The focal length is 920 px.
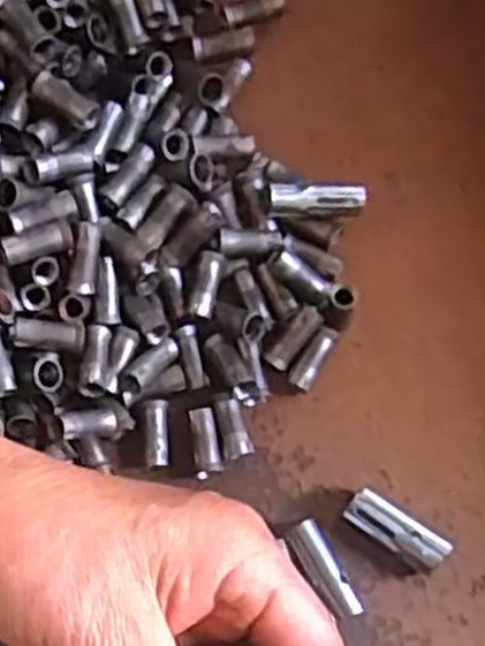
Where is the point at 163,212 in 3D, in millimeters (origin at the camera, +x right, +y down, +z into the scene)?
(-29, -39, 344)

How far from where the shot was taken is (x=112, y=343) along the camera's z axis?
336 millimetres

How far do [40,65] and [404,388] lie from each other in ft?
0.588

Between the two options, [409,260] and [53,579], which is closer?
[53,579]

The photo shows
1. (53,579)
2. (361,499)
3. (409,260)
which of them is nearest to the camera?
(53,579)

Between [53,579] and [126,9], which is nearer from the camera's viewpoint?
[53,579]

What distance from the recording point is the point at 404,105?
39.2 centimetres

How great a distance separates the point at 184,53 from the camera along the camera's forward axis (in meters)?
0.390

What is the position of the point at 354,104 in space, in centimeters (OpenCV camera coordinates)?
(4.3, -8.4, 38.9)

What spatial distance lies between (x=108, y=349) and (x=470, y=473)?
0.139 meters

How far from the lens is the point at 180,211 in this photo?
346 mm

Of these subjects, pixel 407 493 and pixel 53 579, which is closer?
pixel 53 579

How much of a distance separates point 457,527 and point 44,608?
0.175 meters

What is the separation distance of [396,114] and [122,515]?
0.225m

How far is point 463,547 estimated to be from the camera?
1.096ft

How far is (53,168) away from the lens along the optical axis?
1.112 feet

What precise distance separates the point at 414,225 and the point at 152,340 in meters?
0.111

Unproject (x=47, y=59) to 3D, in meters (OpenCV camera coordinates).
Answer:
(-0.072, -0.095, 0.353)

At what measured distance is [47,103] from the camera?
1.137 ft

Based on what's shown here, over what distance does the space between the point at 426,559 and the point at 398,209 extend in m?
0.136

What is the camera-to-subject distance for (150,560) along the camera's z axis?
226 millimetres

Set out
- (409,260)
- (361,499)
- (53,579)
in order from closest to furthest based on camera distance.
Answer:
1. (53,579)
2. (361,499)
3. (409,260)

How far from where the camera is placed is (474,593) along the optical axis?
0.329 m
